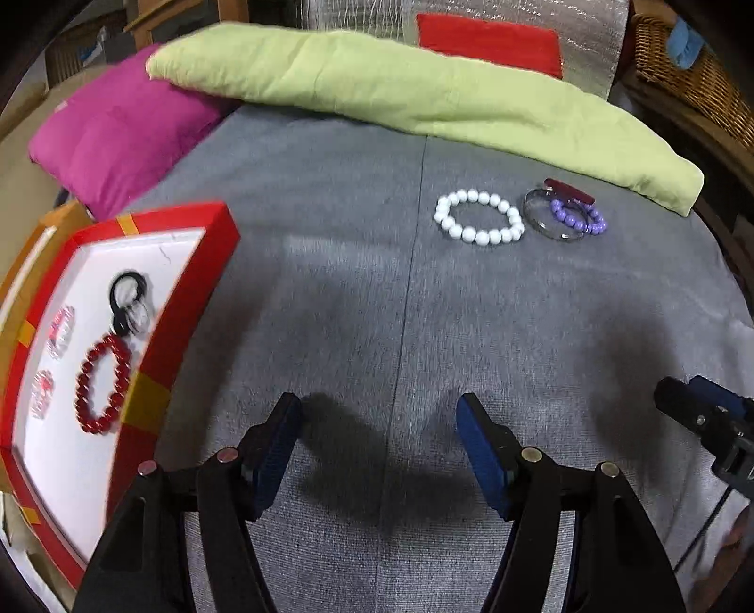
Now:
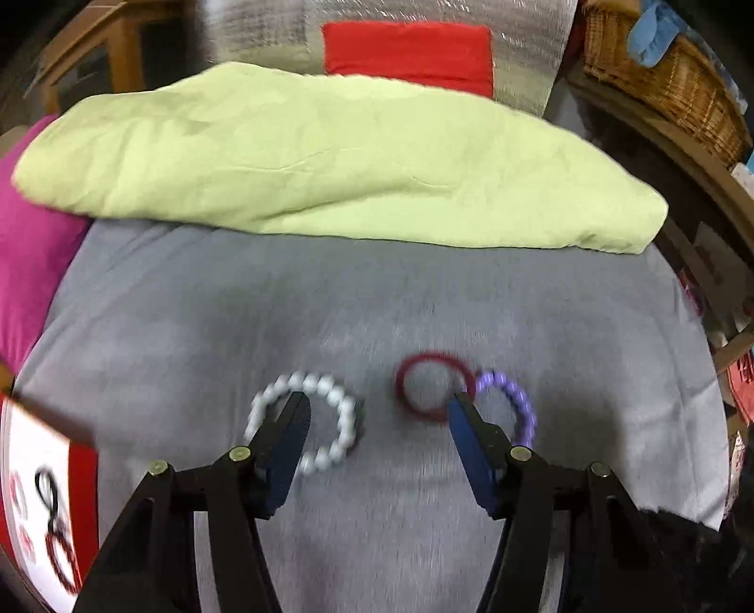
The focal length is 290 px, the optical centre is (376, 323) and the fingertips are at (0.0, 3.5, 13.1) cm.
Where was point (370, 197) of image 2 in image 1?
[495, 121]
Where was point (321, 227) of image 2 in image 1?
[462, 134]
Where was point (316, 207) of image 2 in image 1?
[459, 120]
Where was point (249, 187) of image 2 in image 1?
[415, 92]
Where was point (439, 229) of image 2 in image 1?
[543, 152]
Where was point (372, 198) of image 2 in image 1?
[496, 122]
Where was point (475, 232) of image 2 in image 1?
[568, 159]
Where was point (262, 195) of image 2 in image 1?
[423, 100]
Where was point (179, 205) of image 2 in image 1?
[348, 95]
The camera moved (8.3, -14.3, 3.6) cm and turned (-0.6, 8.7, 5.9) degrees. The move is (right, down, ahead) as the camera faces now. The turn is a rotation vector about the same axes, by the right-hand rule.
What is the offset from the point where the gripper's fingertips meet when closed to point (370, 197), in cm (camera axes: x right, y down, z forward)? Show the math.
Same point in image 1: (495, 121)
Lens distortion: too large to triangulate
Estimated depth ~ 23.4 cm
Right of the camera ~ -0.5 cm
Down from the camera ~ -10.9 cm
Offset = (right, down, depth) - fingertips = (-0.5, -10.9, 23.4) - (0.0, 3.5, 13.1) = (-0.5, -14.4, 10.3) cm
Would the fingertips close on that exact spot? no
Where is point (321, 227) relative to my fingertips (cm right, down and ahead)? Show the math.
Same point in image 1: (462, 134)
Lens distortion: too large to triangulate
Estimated depth ~ 24.4 cm
Right of the camera ~ -4.9 cm
Down from the camera ~ -8.5 cm
Offset = (right, down, depth) - fingertips = (-4.9, -8.5, 24.4) - (0.0, 3.5, 13.1) = (-4.9, -12.0, 11.3) cm
Would the fingertips close on that exact spot? no
